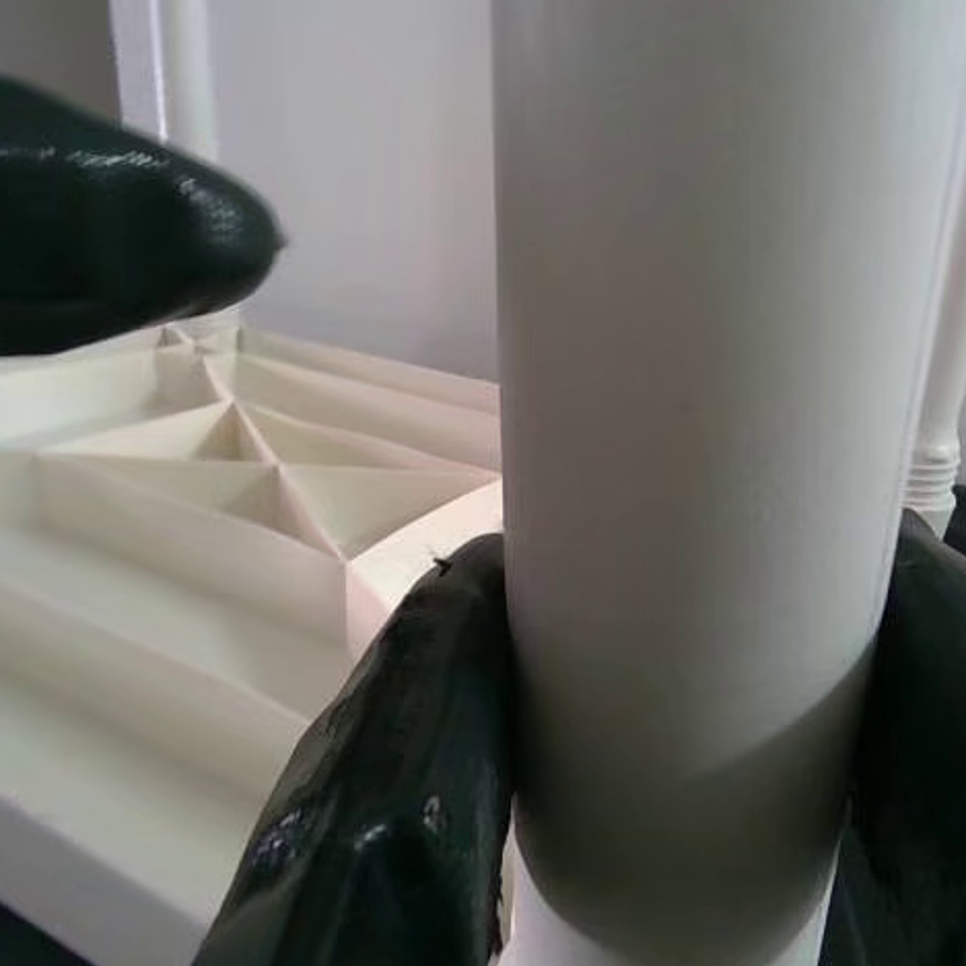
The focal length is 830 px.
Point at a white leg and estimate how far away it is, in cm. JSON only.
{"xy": [721, 169], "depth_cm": 5.5}
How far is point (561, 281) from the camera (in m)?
0.060
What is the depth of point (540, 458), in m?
0.065
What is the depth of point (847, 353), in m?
0.059
